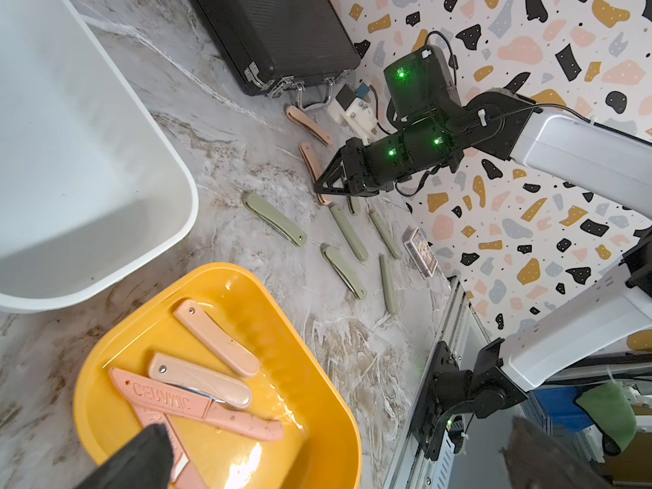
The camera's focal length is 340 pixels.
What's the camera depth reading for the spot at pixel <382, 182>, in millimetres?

460

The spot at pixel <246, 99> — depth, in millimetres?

476

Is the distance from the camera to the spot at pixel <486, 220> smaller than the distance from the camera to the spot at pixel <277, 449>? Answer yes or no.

no

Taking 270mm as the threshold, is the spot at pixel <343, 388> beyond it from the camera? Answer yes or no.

yes

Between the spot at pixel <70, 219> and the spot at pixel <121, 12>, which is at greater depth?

spot at pixel <121, 12>

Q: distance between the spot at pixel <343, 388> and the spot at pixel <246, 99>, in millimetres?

388

